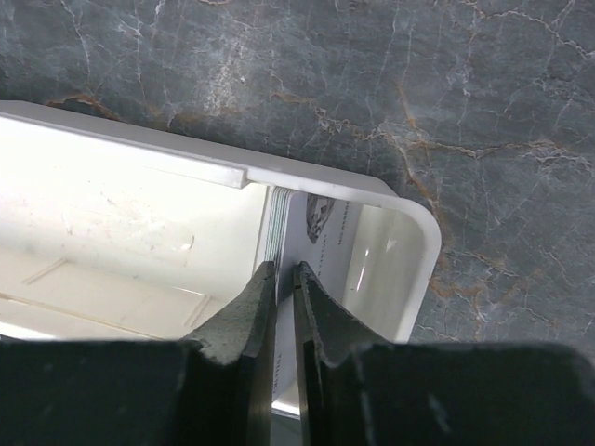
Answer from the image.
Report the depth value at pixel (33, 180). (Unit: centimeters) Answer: approx. 21.2cm
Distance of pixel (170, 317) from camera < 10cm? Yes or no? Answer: no
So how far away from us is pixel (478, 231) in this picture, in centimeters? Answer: approx. 19.4cm
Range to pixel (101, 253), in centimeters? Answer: approx. 22.0cm
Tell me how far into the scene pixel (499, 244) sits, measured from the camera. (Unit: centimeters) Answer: approx. 19.4cm
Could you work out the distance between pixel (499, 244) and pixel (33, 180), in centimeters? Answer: approx. 24.2cm
